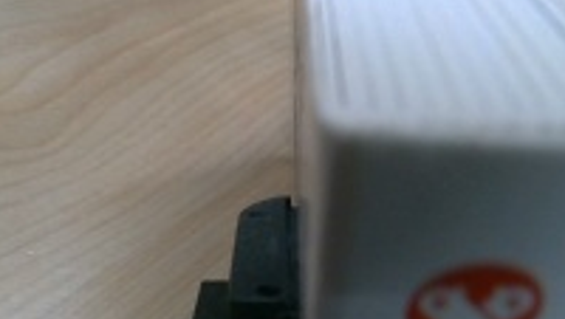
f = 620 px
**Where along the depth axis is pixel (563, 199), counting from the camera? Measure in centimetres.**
3.8

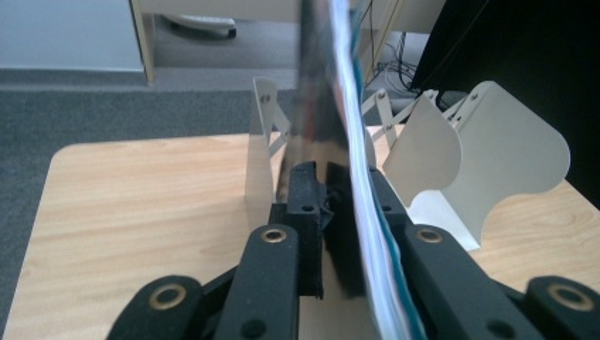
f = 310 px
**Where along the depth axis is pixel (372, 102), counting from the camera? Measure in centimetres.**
35.0

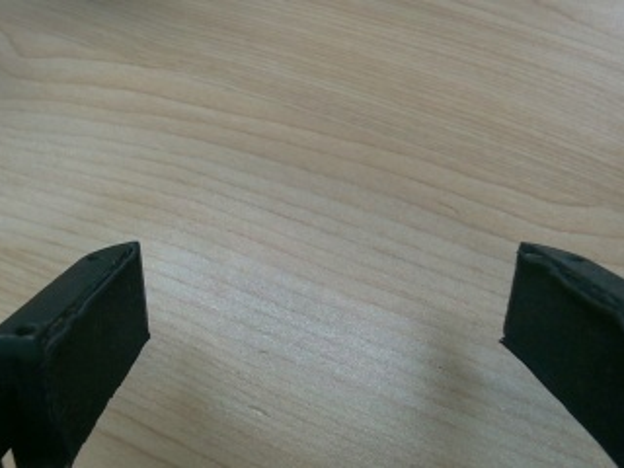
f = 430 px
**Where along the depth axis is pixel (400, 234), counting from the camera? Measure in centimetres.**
13.3

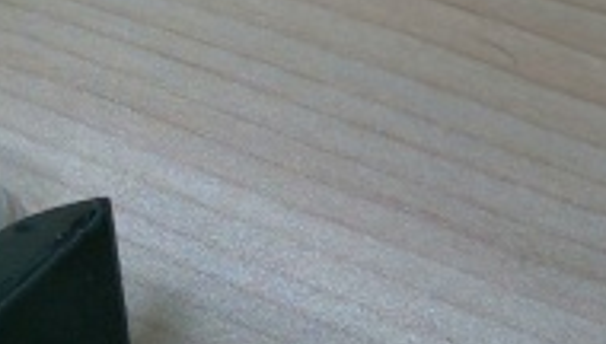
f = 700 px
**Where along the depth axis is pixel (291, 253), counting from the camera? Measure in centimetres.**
10.2

